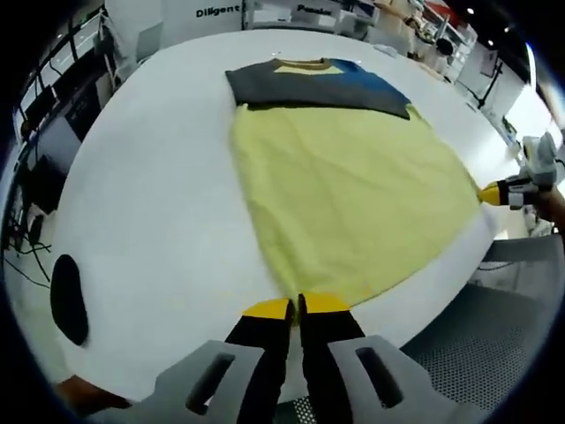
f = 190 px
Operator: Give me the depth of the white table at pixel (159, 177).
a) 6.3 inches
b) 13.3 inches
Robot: a)
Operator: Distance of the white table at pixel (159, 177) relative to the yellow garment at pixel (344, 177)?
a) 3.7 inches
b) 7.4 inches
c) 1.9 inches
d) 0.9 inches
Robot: b)
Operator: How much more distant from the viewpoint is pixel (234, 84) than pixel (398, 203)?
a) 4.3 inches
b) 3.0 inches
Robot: b)
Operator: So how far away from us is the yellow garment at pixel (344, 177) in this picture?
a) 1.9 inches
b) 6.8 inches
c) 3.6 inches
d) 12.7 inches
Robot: b)
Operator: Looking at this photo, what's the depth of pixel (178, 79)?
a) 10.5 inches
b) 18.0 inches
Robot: a)
